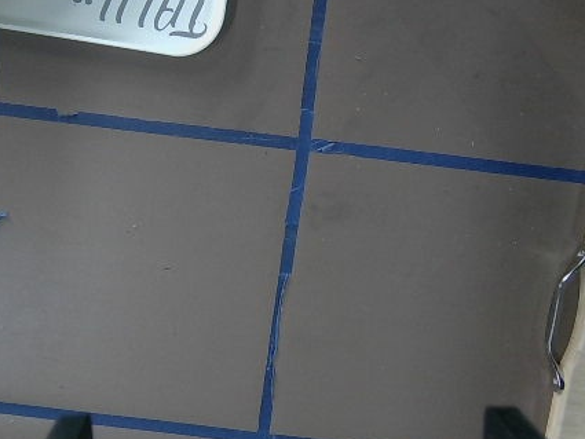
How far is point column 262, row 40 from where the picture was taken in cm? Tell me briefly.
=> Close to 47.6 cm.
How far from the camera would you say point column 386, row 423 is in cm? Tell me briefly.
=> Its depth is about 52.9 cm.
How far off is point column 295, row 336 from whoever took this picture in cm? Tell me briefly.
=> The camera is 51.3 cm from point column 295, row 336.
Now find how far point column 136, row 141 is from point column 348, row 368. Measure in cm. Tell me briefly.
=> I'd say 24.6 cm.
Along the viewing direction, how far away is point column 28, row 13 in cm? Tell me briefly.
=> I'd say 45.8 cm.
